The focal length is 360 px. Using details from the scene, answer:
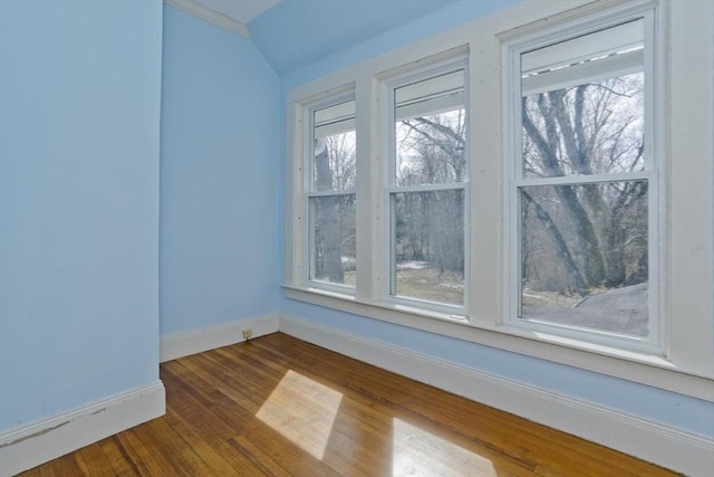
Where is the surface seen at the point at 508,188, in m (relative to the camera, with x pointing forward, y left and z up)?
(2.13, -0.88, 0.29)

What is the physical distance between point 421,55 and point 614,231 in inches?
62.1

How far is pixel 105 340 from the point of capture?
72.8 inches

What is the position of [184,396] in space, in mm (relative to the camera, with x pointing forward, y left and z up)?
(2254, 1066, -973)

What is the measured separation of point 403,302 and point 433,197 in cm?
79

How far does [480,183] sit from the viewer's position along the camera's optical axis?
86.0 inches

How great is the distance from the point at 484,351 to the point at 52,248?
232 cm

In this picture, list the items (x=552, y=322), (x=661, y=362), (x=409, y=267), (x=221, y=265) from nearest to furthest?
(x=661, y=362) < (x=552, y=322) < (x=409, y=267) < (x=221, y=265)

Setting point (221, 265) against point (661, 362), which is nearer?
point (661, 362)

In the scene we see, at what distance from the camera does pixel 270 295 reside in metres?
3.50

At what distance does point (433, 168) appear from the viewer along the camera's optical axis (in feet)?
8.32

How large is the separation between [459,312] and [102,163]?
86.3 inches

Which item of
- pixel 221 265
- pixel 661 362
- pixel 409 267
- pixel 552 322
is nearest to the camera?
pixel 661 362

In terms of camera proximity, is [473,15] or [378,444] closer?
[378,444]

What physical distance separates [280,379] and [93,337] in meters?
1.14

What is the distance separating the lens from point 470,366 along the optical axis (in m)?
2.24

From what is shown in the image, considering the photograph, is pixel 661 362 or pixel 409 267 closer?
pixel 661 362

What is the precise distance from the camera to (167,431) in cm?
188

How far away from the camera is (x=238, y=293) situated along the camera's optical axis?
10.7 ft

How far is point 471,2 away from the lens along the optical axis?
7.19 feet

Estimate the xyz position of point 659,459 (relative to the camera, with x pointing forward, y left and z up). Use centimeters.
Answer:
(163, -135, -99)

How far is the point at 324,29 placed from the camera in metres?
2.84

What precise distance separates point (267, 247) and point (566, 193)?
8.22 ft
